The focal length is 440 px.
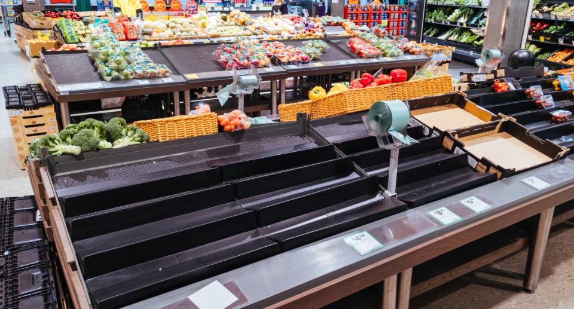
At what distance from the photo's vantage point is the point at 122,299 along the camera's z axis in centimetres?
139

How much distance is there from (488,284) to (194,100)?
154 inches

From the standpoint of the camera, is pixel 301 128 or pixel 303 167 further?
pixel 301 128

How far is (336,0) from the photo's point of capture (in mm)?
9281

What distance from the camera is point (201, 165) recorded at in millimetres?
2096

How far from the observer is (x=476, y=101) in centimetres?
325

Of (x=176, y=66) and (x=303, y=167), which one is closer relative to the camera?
(x=303, y=167)

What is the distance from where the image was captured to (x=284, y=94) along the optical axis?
518cm

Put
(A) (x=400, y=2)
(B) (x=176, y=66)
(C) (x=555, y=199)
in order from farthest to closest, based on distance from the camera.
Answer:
(A) (x=400, y=2) > (B) (x=176, y=66) > (C) (x=555, y=199)

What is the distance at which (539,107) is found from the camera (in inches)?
132

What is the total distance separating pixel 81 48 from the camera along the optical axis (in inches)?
203

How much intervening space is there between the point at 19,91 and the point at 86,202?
3.87 m

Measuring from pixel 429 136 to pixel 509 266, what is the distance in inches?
42.5

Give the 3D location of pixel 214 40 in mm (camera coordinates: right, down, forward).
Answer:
(-976, -1547, 5984)

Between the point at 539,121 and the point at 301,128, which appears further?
the point at 539,121

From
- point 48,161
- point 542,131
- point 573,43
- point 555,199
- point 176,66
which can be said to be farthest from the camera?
point 573,43

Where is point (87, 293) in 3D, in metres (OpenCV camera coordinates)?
(-0.65, 0.45, 1.44)

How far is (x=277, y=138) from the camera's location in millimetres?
2436

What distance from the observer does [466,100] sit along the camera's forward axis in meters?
3.09

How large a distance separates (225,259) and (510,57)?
3.87 m

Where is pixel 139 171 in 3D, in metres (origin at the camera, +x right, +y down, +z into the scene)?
(-0.67, 0.08, 2.02)

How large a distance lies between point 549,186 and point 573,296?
31.9 inches

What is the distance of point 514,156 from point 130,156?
2160 mm
